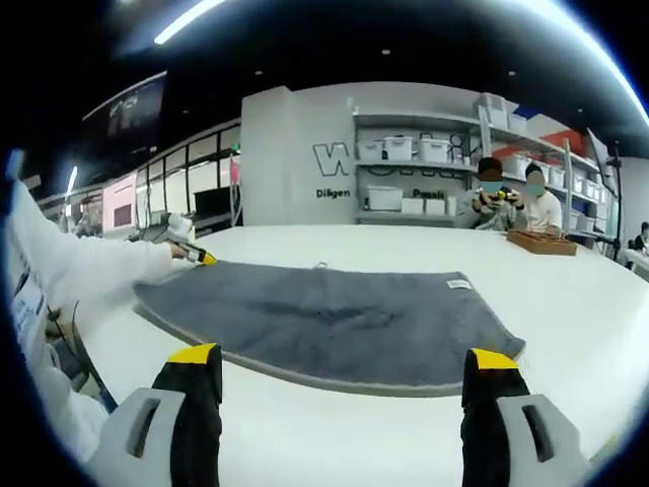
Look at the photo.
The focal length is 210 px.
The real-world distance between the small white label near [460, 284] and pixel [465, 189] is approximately 8.8 ft.
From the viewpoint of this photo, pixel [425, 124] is 6.9 ft away.
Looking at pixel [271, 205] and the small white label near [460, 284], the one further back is pixel [271, 205].
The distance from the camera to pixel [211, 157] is 11.3 ft.
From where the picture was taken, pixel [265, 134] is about 8.5 ft away.
